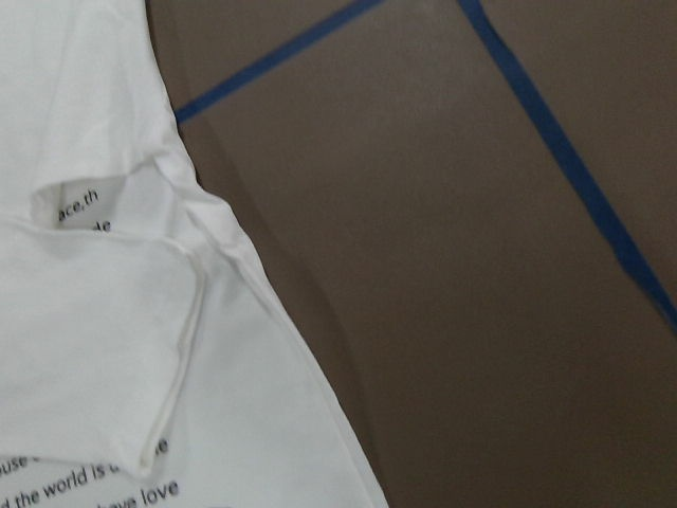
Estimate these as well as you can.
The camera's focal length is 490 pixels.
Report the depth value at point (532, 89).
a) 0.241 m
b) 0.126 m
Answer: a
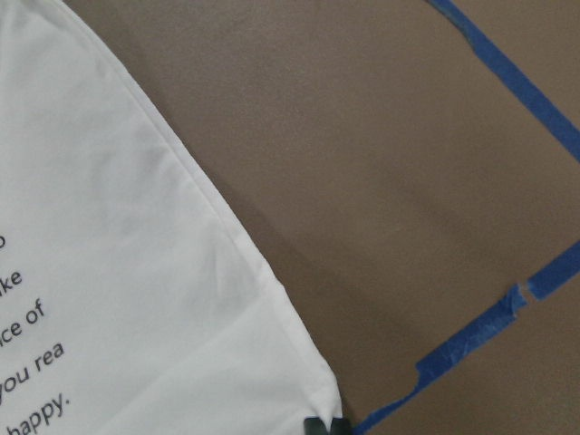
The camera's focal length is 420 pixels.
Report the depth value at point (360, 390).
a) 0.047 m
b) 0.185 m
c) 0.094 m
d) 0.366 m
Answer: b
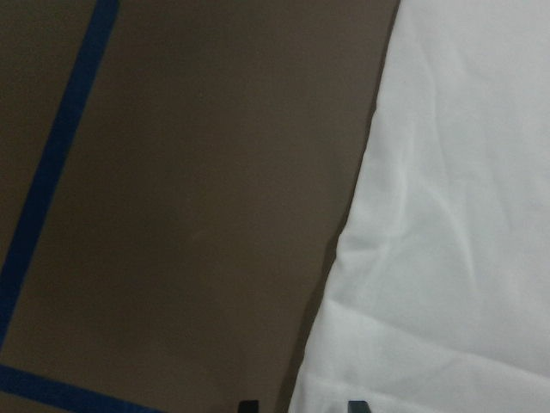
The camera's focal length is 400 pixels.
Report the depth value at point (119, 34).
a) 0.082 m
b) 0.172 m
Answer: b
